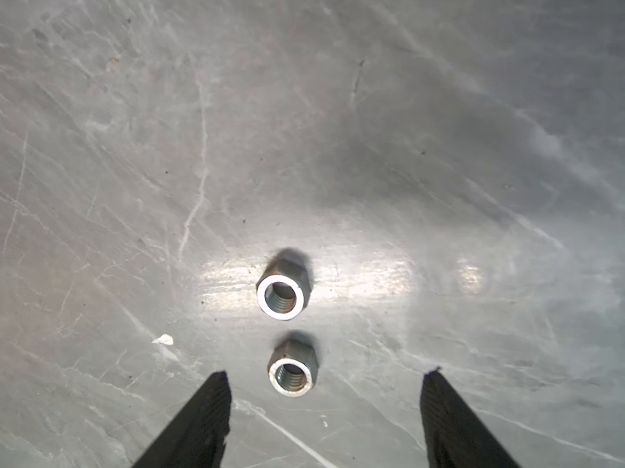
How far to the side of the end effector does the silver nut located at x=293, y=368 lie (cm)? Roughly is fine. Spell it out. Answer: left by two centimetres
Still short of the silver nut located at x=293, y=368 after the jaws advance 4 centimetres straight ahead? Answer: yes
